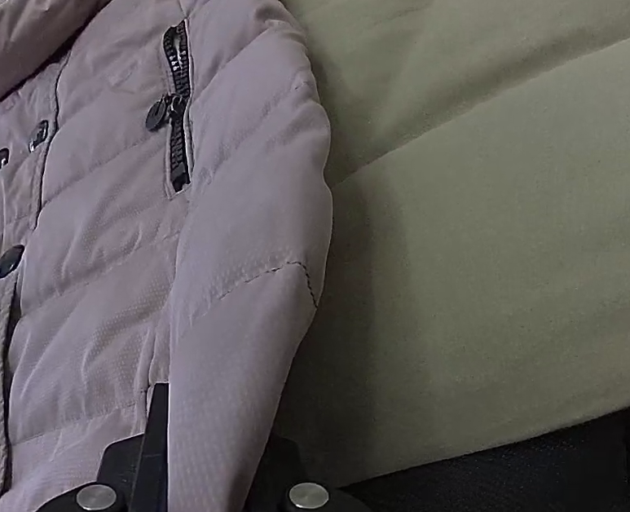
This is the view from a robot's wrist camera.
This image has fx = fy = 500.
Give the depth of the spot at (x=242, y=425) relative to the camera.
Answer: Around 95 mm.
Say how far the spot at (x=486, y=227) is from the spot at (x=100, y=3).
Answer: It's about 411 mm.
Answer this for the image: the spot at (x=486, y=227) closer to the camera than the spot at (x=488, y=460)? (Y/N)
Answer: N
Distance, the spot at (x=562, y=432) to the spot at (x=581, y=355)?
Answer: About 23 mm, straight-line.
